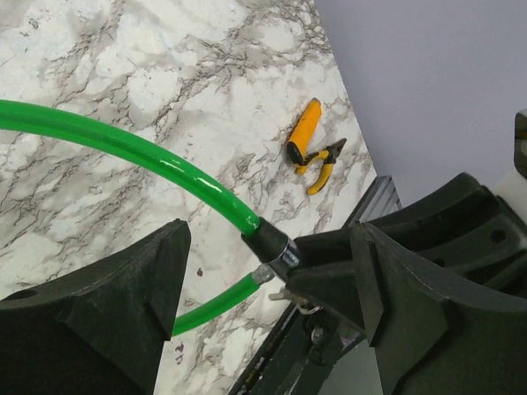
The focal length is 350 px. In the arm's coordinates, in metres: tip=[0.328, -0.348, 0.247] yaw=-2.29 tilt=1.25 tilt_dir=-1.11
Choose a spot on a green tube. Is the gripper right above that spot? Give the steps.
Green tube: pixel (19, 117)
Going straight down, the gripper lands at: (78, 244)
Offset right in the image: about -0.082 m
Offset up in the image: about 0.044 m
Image right, in the arm's axes = (cos(yaw), sin(yaw)) = (cos(-2.29), sin(-2.29)) = (-0.659, -0.752)
Image up, in the arm's axes = (-sin(yaw), cos(yaw)) = (0.752, -0.659)
Move = offset right * image right + offset up * image up = -0.082 * (-0.659, -0.752) + 0.044 * (0.752, -0.659) = (0.087, 0.033) m
Target = tip + move = (0.328, -0.348) + (0.087, 0.033) = (0.415, -0.315) m
Distance to move = sqrt(0.087^2 + 0.033^2) = 0.093 m
Lined up (within 0.02 m)? 0.093 >= 0.02, so no
